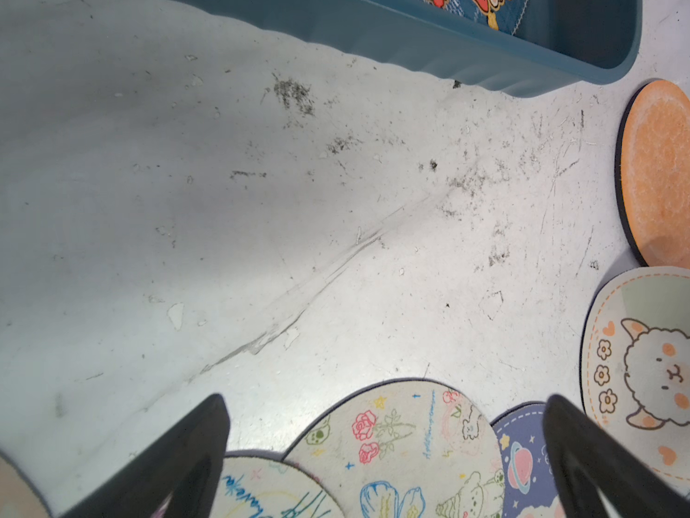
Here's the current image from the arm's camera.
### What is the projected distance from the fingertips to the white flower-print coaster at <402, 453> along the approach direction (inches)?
2.3

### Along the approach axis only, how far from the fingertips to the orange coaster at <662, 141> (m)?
0.303

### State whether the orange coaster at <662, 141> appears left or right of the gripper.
right

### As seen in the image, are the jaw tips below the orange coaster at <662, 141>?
yes

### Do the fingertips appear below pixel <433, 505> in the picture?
no

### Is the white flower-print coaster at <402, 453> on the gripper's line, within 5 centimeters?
no

